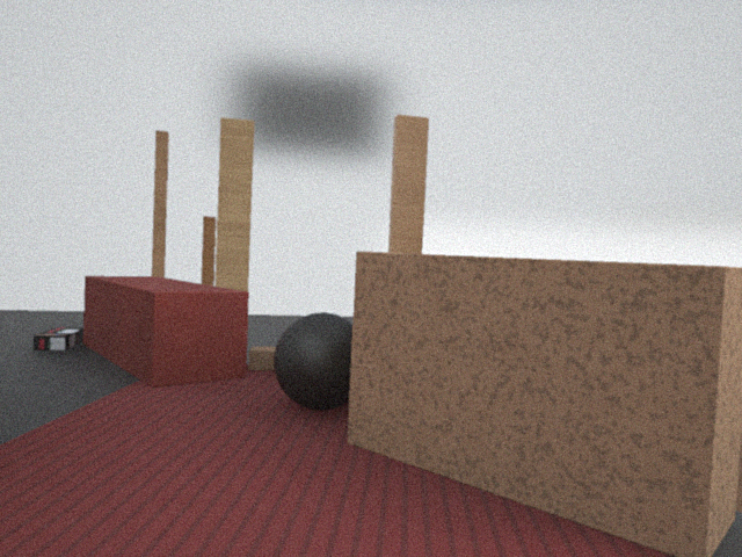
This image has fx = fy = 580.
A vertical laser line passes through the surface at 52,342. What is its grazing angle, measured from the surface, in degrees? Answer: 0 deg.
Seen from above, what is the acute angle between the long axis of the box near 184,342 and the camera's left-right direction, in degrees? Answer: 51 deg.
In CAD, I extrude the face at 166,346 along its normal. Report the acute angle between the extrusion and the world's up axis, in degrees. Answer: 90 deg.
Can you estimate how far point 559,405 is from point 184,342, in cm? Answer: 30 cm.
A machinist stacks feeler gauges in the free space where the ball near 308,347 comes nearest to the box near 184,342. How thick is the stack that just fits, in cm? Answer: 8 cm.
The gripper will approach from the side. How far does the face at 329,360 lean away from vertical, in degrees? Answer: 12 deg.
